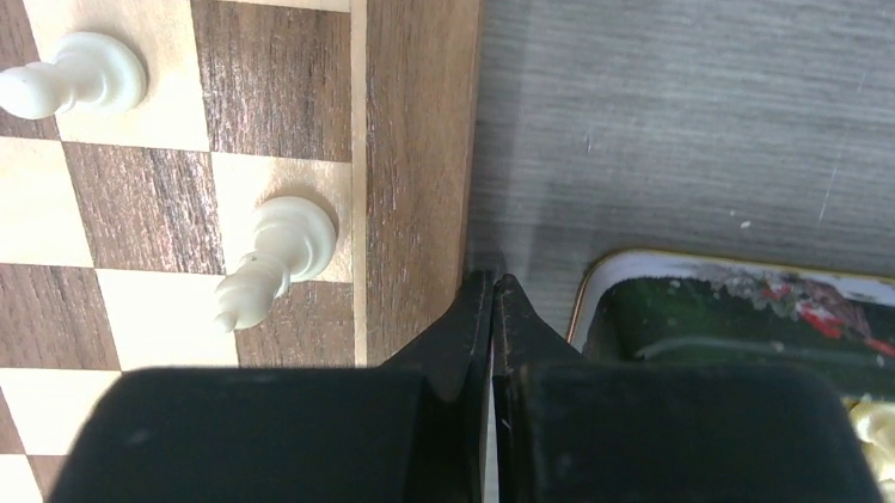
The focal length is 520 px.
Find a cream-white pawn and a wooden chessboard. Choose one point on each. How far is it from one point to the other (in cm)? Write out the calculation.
Cream-white pawn: pixel (289, 257), depth ≈ 11.7 cm
Wooden chessboard: pixel (300, 30), depth ≈ 10.8 cm
Gap across the image ≈ 4.9 cm
Depth gap = 11.7 − 10.8 = 0.9 cm
Total distance = √(gap across the image² + depth gap²) = √(4.9² + 0.9²) = 5.0 cm
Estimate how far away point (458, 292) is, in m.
0.125
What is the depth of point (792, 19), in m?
0.127
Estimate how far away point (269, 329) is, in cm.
13.4
